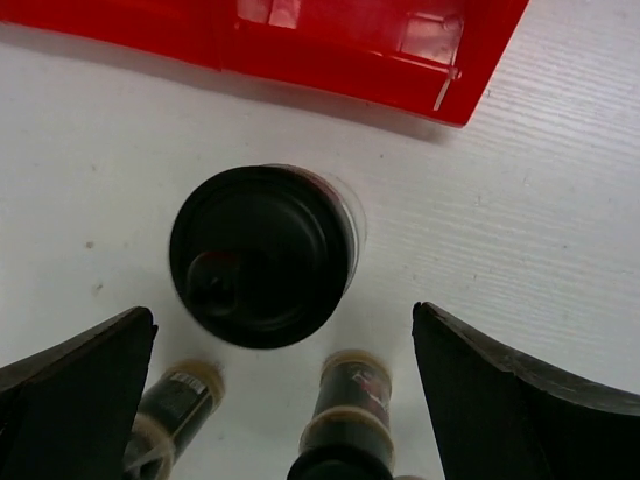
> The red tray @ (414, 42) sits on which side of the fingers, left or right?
For alignment with the red tray, the direction of travel is right.
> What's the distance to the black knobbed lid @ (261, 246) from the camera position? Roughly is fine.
The camera depth at the black knobbed lid @ (261, 246) is 14 centimetres.
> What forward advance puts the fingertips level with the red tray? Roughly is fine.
In the pointing direction, the distance still to close between the jaws and the red tray is 15 centimetres.
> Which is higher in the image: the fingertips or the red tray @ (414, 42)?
In the image, the red tray @ (414, 42) appears higher than the fingertips.
